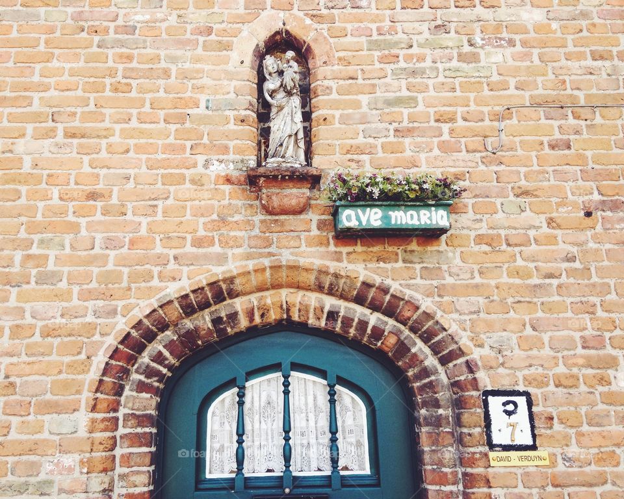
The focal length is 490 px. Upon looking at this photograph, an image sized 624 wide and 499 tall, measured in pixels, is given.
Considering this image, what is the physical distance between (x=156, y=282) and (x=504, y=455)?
2168 mm

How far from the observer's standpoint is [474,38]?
3.25 meters

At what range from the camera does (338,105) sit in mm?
3145

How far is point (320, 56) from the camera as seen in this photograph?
322 centimetres

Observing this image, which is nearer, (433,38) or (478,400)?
(478,400)

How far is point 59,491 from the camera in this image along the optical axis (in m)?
2.54

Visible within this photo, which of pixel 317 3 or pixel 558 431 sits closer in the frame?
pixel 558 431

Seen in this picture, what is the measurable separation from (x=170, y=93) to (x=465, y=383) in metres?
2.52

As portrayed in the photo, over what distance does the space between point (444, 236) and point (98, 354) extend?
6.95 feet

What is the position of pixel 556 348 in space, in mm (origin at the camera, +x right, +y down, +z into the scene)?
(1402, 570, 2793)

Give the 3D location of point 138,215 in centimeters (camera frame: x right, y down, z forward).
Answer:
(-104, -20, 292)

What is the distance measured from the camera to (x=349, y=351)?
3090mm

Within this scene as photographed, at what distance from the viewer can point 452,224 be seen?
2.97 metres

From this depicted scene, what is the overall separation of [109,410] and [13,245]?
1.12m

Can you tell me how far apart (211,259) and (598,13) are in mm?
3063

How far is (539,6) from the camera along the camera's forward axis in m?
3.31

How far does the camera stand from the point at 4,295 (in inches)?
109

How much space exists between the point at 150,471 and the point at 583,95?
352 cm

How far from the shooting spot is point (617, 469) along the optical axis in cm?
263

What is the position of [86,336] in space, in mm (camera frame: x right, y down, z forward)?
(-1276, 490, 2746)
